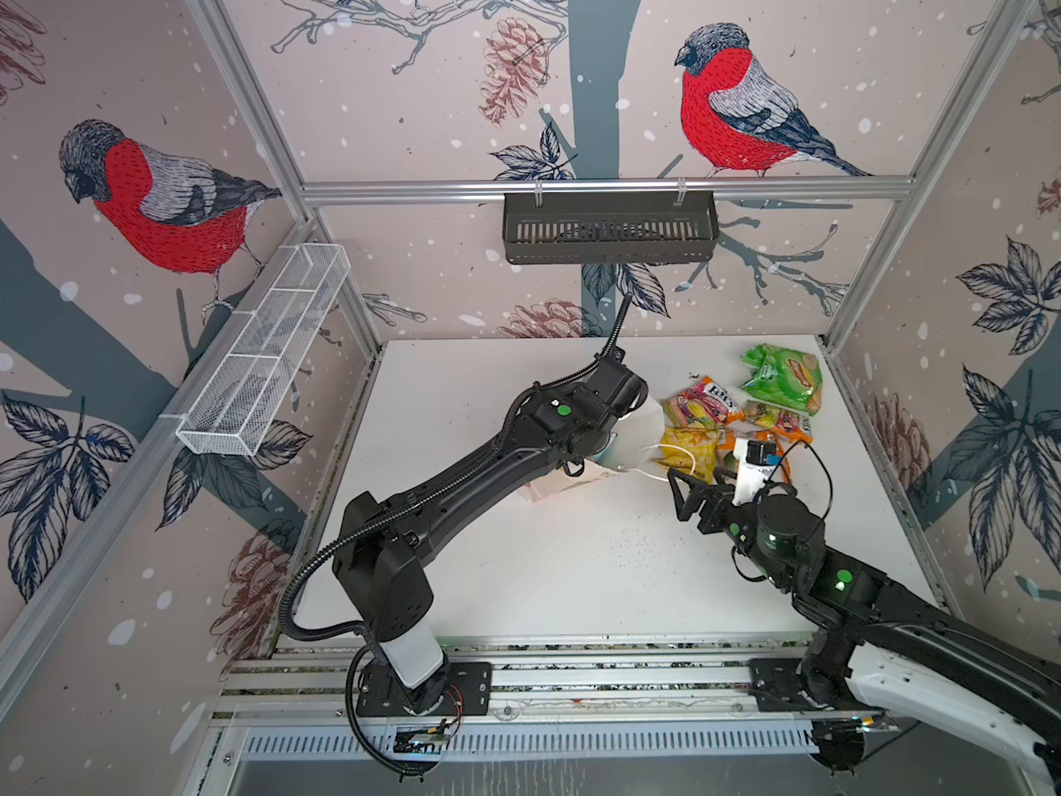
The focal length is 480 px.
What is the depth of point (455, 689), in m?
0.74
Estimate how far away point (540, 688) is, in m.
0.76
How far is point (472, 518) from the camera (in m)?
0.49
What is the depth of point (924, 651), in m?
0.49
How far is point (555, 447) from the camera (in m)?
0.52
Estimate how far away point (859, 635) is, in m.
0.54
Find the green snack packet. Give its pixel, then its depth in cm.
(791, 377), 104.3 cm
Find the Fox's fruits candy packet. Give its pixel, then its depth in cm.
(707, 403), 106.2 cm
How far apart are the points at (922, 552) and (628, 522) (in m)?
0.57
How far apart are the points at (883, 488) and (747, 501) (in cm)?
51.0
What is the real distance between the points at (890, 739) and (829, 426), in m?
0.57
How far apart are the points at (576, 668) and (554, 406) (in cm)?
48.5
